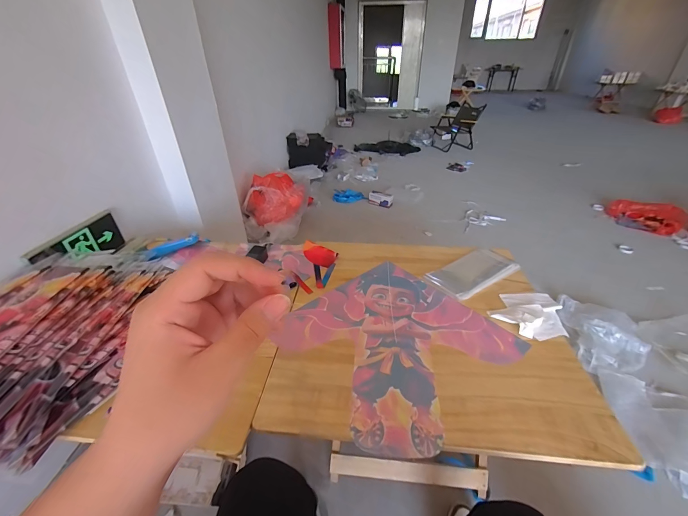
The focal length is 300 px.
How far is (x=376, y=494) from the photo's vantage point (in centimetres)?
92.9

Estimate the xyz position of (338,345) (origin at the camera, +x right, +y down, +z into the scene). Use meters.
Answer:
(-0.015, 0.238, 0.815)

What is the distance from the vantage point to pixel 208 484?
0.642 m

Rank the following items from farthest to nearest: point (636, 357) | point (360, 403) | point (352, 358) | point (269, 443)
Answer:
point (636, 357), point (269, 443), point (352, 358), point (360, 403)

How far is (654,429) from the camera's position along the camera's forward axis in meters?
1.093

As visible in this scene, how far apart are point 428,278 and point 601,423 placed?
0.547 m

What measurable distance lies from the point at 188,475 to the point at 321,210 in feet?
6.510

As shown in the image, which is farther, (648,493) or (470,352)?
(648,493)

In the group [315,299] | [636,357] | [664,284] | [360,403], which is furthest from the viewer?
[664,284]

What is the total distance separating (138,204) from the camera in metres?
1.291

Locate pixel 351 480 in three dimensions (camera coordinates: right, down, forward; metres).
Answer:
(0.024, 0.708, 0.958)

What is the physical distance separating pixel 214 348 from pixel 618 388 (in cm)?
163.7

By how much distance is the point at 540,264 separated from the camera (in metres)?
1.894

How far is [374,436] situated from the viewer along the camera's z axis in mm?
619

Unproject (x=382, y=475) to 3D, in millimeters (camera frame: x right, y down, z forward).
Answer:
(120, 682, 944)

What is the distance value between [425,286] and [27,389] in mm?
1019

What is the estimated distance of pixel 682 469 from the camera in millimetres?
958

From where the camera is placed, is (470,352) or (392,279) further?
(392,279)

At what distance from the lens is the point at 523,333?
0.825m

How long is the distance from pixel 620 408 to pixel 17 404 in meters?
1.821

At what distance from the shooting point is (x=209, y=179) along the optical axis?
157.3 cm

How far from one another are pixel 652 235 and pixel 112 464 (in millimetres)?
2843

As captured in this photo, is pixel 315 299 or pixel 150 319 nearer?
pixel 150 319
